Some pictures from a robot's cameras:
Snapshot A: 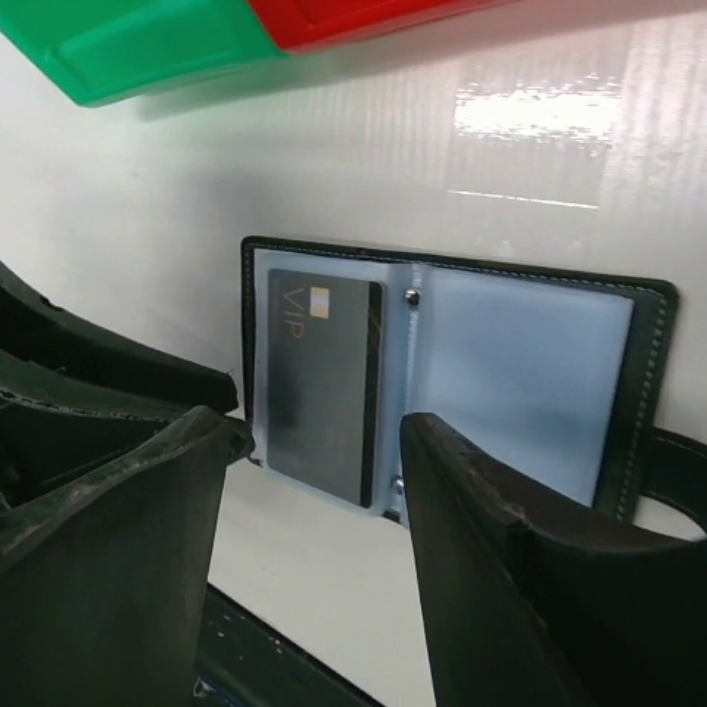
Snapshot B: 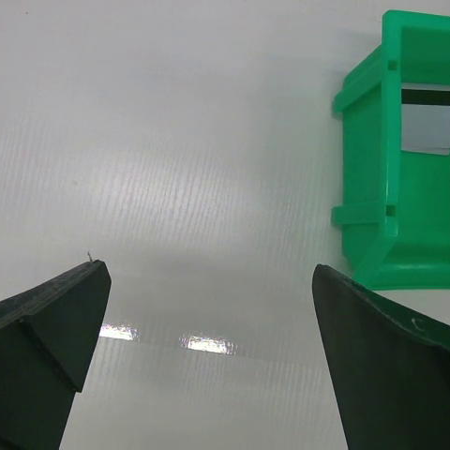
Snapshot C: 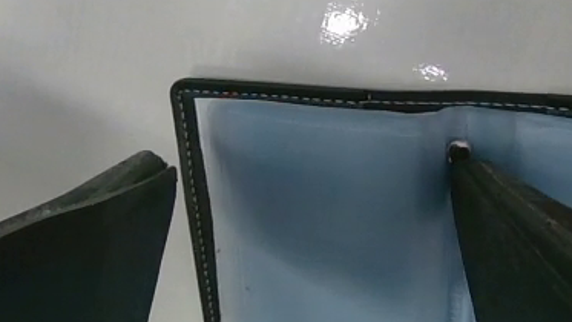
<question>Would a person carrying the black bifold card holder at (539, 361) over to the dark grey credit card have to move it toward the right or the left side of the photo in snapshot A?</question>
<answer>left</answer>
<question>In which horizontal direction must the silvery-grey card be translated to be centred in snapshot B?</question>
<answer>left</answer>
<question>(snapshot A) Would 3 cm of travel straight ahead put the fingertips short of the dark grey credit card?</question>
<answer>yes</answer>
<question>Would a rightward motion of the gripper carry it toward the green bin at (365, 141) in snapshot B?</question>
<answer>yes</answer>
